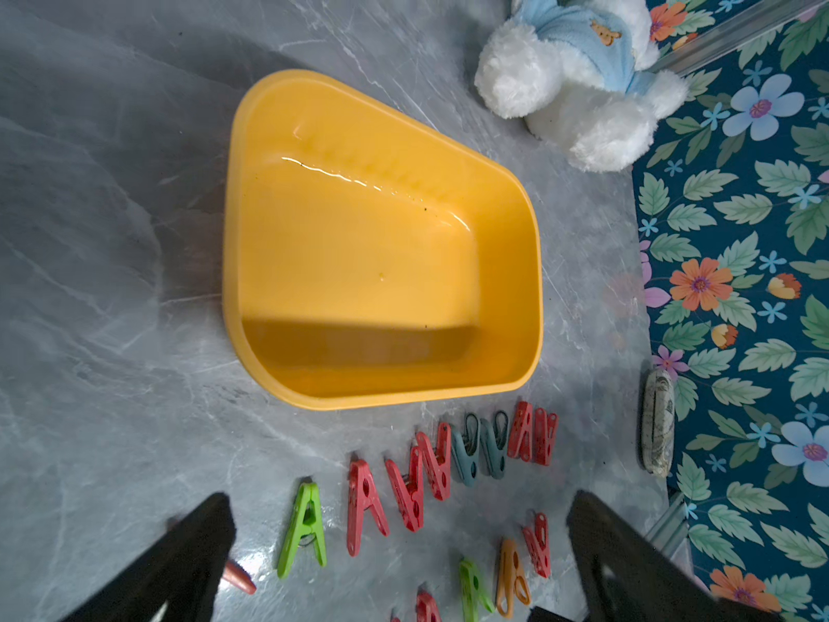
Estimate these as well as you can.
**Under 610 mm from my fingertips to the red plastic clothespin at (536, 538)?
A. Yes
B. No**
A

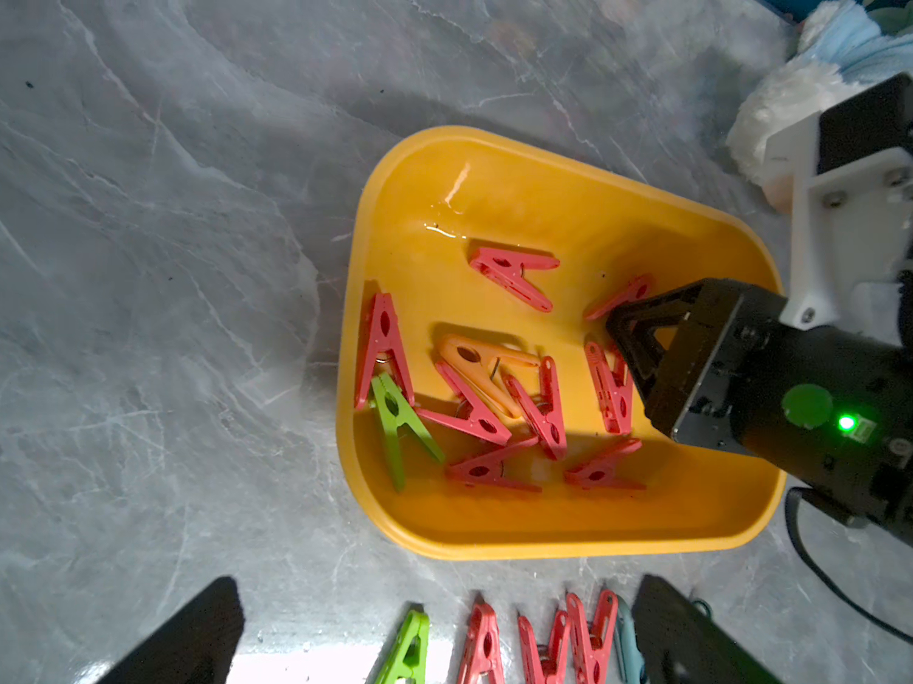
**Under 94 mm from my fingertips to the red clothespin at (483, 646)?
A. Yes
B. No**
B

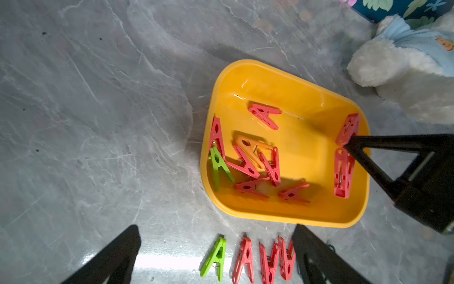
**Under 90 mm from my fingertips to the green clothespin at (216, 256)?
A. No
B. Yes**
A

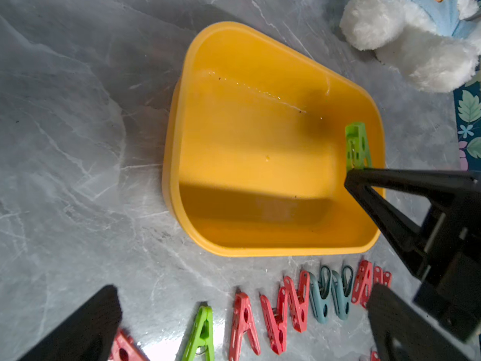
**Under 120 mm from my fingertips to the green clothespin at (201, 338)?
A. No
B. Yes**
A

